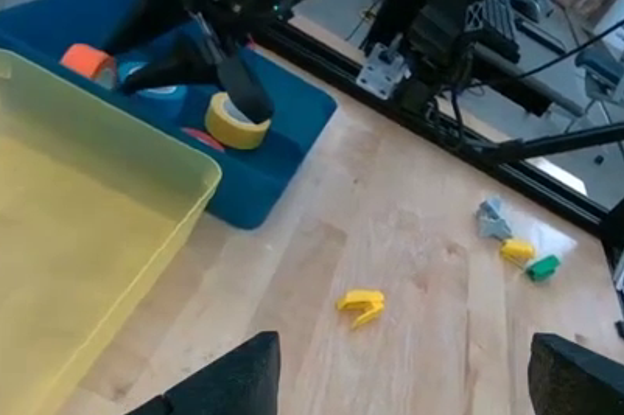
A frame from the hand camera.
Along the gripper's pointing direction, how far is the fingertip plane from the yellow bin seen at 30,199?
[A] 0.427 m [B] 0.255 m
B
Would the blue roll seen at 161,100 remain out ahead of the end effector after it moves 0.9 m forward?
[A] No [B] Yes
A
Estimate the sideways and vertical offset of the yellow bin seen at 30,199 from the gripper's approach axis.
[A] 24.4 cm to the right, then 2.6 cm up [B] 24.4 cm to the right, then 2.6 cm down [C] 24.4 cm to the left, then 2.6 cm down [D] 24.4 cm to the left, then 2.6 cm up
C
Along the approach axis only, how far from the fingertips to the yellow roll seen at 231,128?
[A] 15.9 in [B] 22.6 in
A
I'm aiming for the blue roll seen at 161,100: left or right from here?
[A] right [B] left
B
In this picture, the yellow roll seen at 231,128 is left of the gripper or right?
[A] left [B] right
A
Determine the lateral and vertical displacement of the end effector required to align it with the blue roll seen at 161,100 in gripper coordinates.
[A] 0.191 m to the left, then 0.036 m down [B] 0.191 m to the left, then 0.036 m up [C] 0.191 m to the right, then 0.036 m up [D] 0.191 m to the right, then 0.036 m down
B
